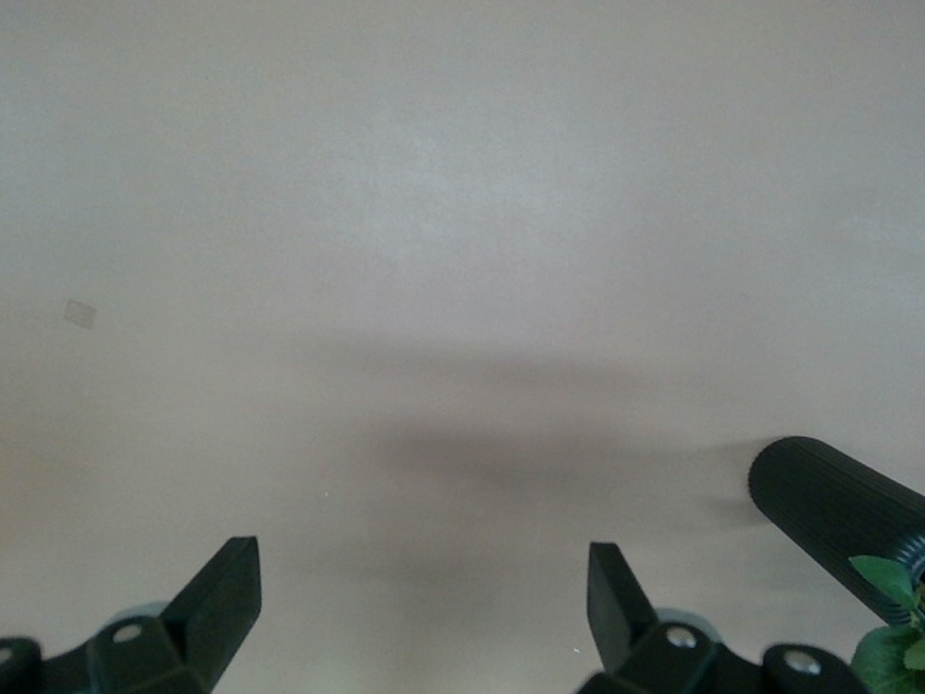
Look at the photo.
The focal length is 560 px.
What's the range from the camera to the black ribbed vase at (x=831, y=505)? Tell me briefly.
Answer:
The range from the camera to the black ribbed vase at (x=831, y=505) is 45.1 centimeters.
